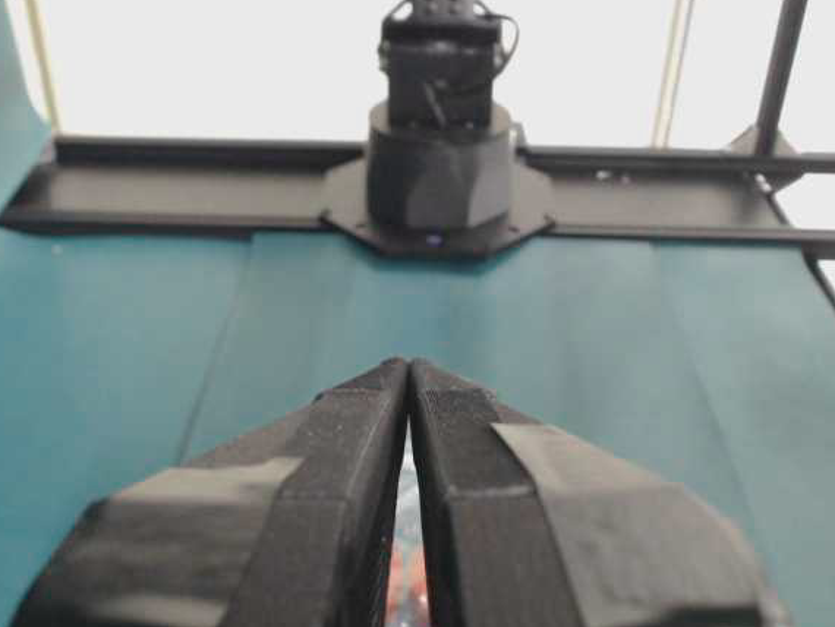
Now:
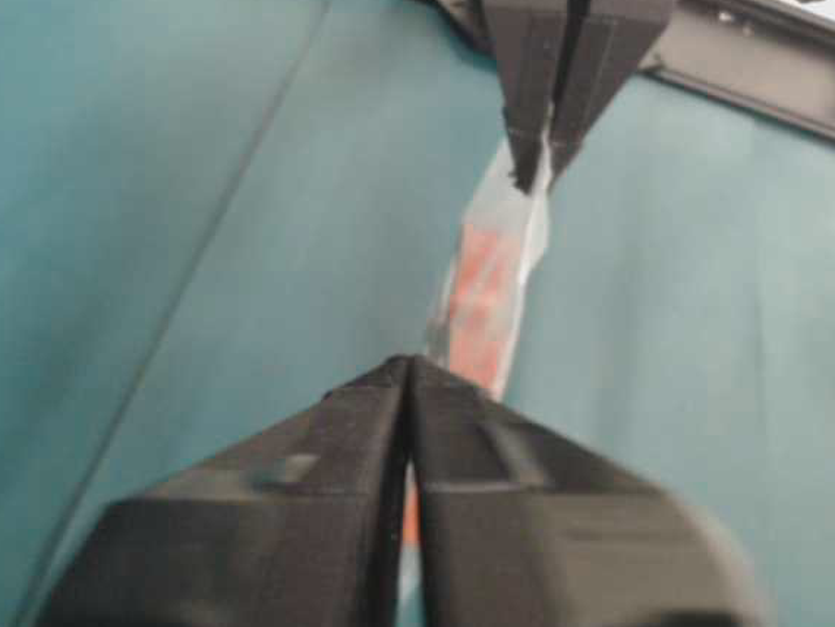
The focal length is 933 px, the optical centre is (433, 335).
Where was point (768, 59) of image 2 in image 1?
[651, 195]
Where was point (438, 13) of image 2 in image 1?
[346, 238]
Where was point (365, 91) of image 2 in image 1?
[292, 311]
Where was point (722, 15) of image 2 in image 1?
[600, 174]
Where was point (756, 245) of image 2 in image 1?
[683, 338]
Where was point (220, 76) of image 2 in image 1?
[159, 333]
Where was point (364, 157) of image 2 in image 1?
[301, 362]
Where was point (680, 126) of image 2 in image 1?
[586, 265]
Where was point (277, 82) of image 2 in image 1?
[211, 324]
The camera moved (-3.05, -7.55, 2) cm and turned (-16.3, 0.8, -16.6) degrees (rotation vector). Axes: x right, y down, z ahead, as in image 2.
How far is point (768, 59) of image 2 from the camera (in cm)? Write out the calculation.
In image 1: (651, 195)
Lens distortion: small
Without the rotation = (651, 195) rotated by (16.3, -0.8, 16.6) degrees = (727, -17)
Disparity in y = -17 − 59 = -76 px
Pixels from centre = -17 − 335 = -352 px
Depth = (focal length × move down − pixels from centre × move ahead) ÷ disparity = (933 × (-7.55) − (-352) × 2) ÷ (-76) = (-7044.15 − (-704)) ÷ (-76) = -6340.15 ÷ (-76) = 83.4 cm
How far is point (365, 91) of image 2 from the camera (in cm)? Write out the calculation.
In image 1: (292, 311)
Lens distortion: small
Without the rotation = (292, 311) rotated by (16.3, -0.8, 16.6) degrees = (324, -5)
Disparity in y = -5 − 91 = -96 px
Pixels from centre = -5 − 335 = -340 px
Depth = (focal length × move down − pixels from centre × move ahead) ÷ disparity = (933 × (-7.55) − (-340) × 2) ÷ (-96) = (-7044.15 − (-680)) ÷ (-96) = -6364.15 ÷ (-96) = 66.3 cm
